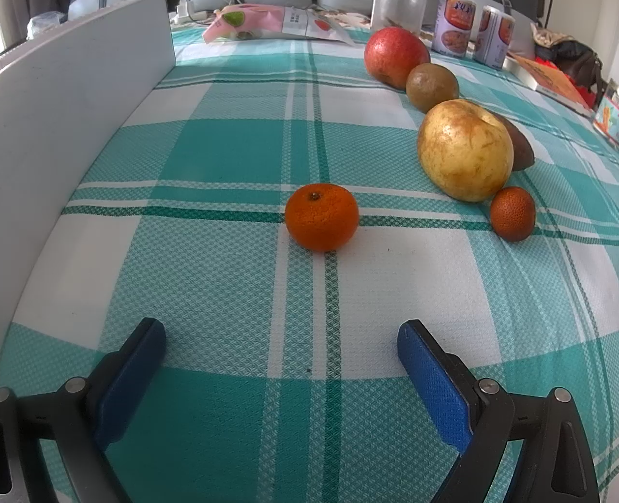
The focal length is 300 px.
Estimate depth: the spot at pixel <513, 366>. I need it in inches.
4.3
What is the distance between the spot at pixel <426, 250> and the spot at pixel <513, 366>, measured point to point, in inches?
3.0
Tell me how far into the scene the spot at pixel <195, 342> sits, measured from the camera. I need it in inches.
4.3
